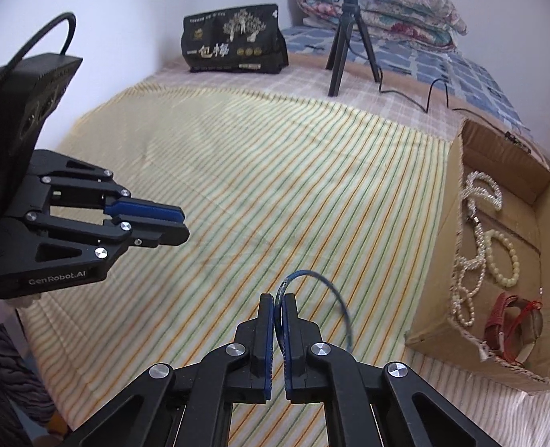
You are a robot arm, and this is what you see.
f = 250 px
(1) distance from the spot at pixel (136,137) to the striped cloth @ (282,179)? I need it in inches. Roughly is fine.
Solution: 10 inches
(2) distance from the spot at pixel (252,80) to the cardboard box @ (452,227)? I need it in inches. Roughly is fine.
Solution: 16 inches
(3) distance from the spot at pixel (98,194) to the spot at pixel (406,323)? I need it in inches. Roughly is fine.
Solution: 9 inches
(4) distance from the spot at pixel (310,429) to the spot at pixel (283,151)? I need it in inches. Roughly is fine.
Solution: 10 inches
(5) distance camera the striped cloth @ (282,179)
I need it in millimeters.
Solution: 233 millimeters
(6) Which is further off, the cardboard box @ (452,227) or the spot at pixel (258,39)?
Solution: the spot at pixel (258,39)
